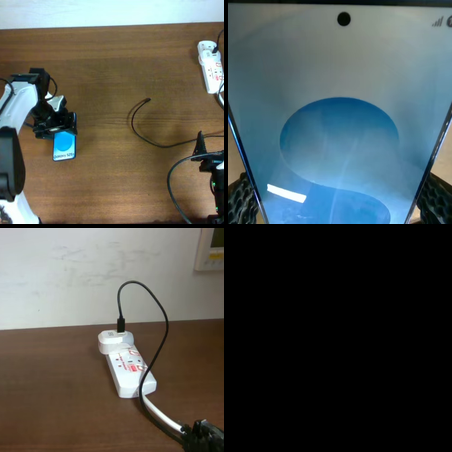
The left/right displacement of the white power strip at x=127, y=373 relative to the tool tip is 2.6 inches right.
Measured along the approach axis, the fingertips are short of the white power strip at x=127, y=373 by 9.9 inches.
